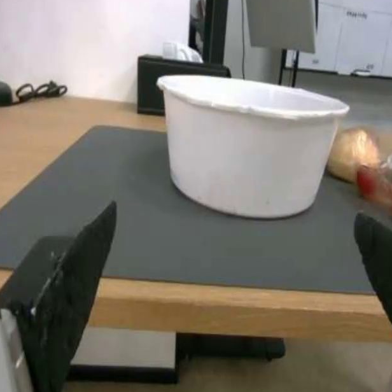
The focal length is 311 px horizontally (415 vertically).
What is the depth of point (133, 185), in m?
0.39
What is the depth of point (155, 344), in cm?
113.1
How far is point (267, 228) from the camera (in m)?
0.34
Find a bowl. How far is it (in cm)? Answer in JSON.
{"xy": [249, 156], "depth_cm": 31.1}
